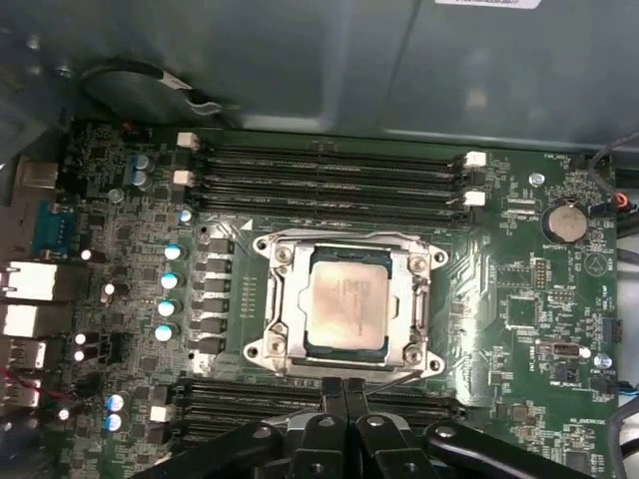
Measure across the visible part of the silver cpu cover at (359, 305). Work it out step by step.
Real size ~ 8.2 cm
Edge pixels: (266, 302), (427, 308)
Size in the image = sqrt((427 - 266)**2 + (308 - 302)**2) = 161 px
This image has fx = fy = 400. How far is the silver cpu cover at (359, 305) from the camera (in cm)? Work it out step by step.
Distance = focal length * real size / size in the image = 400 * 8.2 / 161 = 20.4 cm
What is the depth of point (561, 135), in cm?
20.1
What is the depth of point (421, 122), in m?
0.198
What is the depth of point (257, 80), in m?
0.175
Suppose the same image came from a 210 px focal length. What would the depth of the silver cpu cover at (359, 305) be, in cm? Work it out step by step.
Distance = focal length * real size / size in the image = 210 * 8.2 / 161 = 10.7 cm
